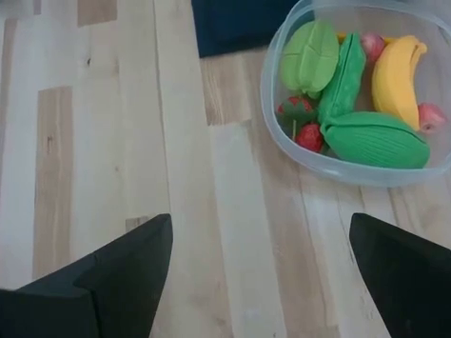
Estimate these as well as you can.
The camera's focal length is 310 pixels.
Question: The banana is the destination. Which way should the produce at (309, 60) be pushed: left or right?
Answer: Right

Question: Is the produce skinnier than 3 cm?
Answer: No

